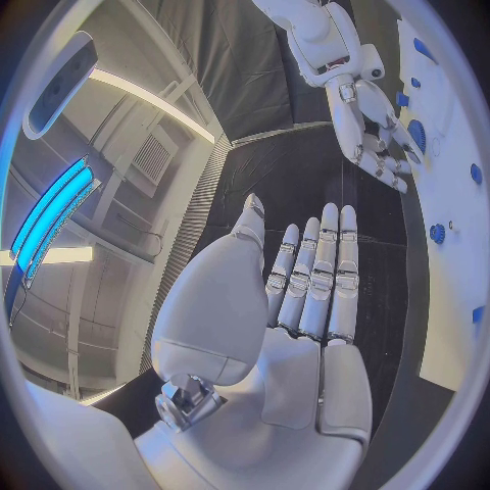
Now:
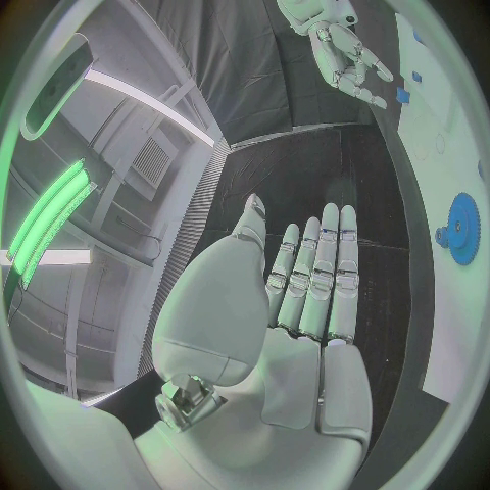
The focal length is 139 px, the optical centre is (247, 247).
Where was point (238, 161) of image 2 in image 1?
[239, 158]
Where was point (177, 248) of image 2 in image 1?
[177, 244]
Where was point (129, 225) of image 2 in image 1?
[129, 222]
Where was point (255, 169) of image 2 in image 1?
[256, 166]
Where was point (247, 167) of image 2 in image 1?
[248, 164]
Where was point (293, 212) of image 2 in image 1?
[293, 211]
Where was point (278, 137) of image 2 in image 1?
[278, 134]
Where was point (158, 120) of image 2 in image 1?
[158, 117]
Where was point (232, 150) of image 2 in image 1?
[233, 146]
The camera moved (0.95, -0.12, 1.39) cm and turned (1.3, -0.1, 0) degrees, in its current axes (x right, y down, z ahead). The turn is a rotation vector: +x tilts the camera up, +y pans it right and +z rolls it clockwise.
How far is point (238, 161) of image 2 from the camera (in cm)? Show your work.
In image 1: (239, 158)
Lens distortion: too large to triangulate
Depth ≈ 123.9 cm
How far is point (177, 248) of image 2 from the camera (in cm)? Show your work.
In image 1: (177, 244)
Lens distortion: too large to triangulate
Depth ≈ 128.2 cm
